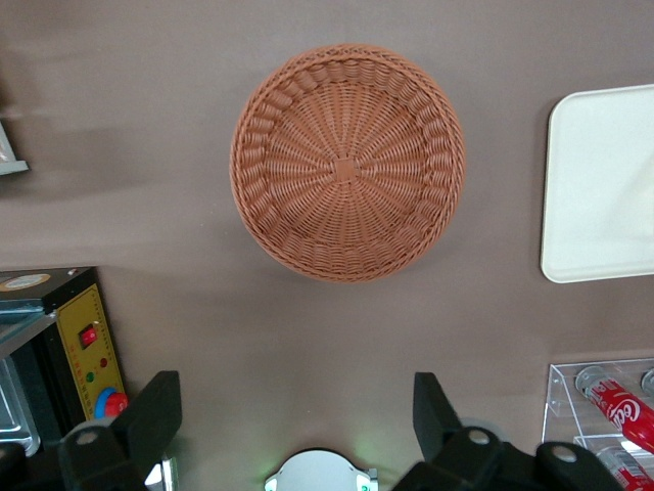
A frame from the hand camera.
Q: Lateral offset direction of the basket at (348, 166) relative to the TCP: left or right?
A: Should be right.
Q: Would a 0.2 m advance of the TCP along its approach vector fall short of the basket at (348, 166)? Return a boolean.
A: True
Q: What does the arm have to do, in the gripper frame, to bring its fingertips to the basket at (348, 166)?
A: It's 0.040 m right, 0.102 m up and 0.387 m forward in the gripper's frame.
